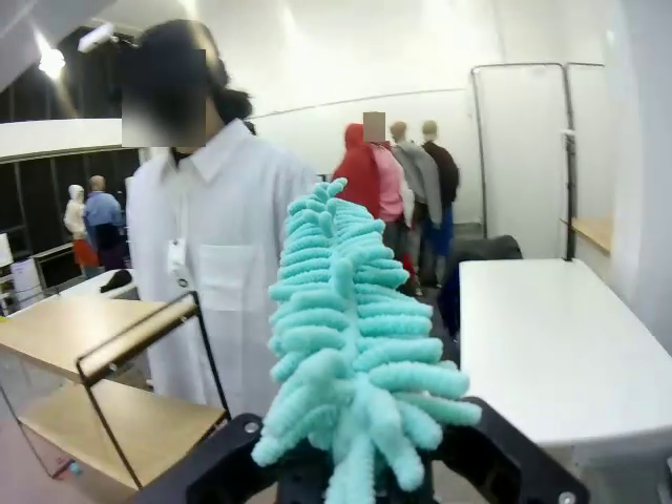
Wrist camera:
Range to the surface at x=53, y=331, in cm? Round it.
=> 43 centimeters
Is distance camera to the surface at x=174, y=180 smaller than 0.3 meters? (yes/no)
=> no
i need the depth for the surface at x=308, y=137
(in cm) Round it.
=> 542 centimeters
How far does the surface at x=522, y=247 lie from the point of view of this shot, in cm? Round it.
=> 343 centimeters
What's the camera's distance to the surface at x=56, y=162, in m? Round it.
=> 5.68 meters
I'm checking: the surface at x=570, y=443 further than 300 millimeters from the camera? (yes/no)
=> yes
